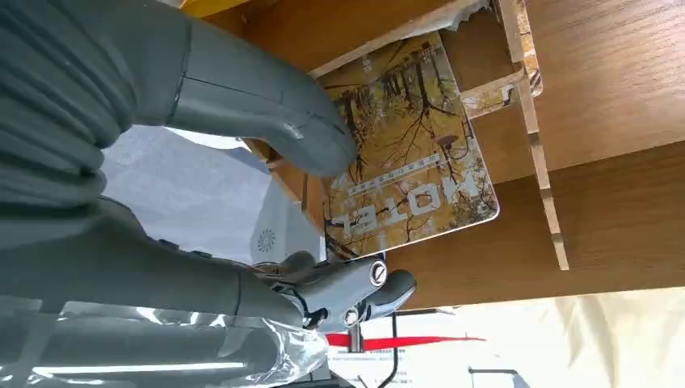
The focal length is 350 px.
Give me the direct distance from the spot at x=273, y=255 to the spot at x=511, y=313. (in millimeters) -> Approx. 911 mm
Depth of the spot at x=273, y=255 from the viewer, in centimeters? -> Approx. 129 cm
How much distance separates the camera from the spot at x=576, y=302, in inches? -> Approx. 21 in
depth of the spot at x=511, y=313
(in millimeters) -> Approx. 538 mm
